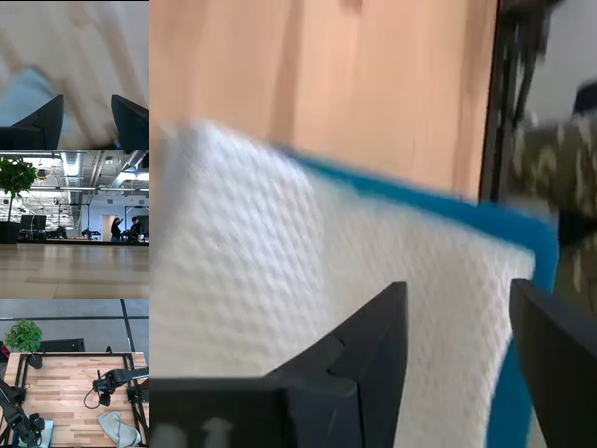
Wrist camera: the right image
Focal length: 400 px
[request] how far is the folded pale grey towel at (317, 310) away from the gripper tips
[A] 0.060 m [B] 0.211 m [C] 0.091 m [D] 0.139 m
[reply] [C]
